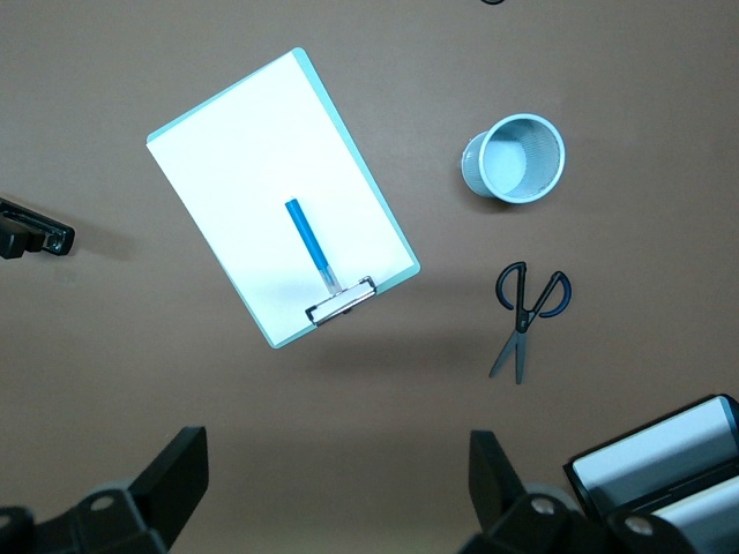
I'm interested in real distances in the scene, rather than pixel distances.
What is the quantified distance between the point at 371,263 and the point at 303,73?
0.245 meters

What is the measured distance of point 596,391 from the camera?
0.603 metres

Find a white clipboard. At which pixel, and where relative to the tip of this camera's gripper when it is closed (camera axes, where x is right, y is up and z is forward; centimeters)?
(254,163), offset (-13.5, 20.3, 38.8)

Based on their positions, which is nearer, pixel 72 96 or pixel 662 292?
pixel 72 96

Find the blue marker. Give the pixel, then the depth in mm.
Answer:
(311,245), 555 mm

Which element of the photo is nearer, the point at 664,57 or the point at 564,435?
the point at 664,57

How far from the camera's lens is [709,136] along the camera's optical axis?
0.549 meters

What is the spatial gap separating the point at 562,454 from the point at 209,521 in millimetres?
508

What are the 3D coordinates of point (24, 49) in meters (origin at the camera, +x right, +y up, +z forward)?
(-0.413, 0.274, 0.528)

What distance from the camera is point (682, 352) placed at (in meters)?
0.594

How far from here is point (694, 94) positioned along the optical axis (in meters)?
0.541

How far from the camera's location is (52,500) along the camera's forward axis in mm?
625

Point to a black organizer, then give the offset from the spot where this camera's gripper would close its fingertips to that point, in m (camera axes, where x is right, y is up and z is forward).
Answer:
(670,461), offset (0.410, -0.185, 0.429)

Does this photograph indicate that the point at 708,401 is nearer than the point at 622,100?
No

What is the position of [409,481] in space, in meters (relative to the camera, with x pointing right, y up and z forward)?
(0.052, -0.285, 0.624)

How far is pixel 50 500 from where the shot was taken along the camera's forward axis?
2.049 ft

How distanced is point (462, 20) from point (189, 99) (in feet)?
1.120

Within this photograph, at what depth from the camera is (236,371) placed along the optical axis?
596mm

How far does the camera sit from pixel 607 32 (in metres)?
0.530

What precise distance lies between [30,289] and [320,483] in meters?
0.464
